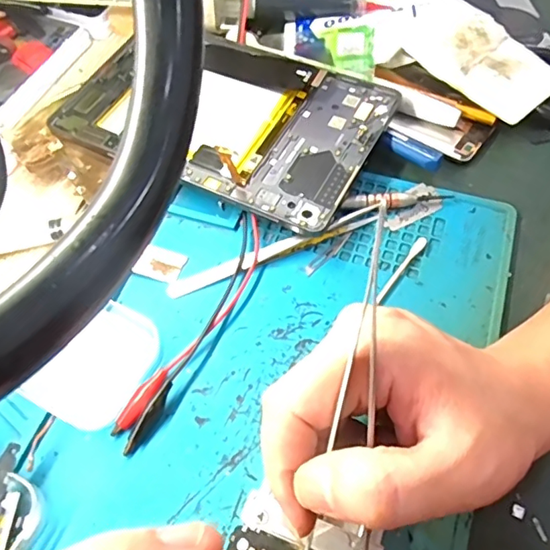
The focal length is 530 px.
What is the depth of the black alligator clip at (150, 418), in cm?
26.4
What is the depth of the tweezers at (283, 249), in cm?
31.2
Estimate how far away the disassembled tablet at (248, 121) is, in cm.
35.4
